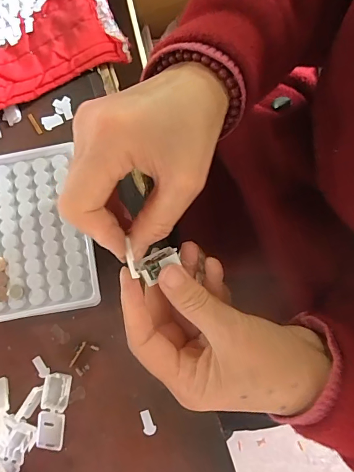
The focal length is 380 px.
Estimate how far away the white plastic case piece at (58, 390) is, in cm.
28.9
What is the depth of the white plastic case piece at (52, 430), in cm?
28.7
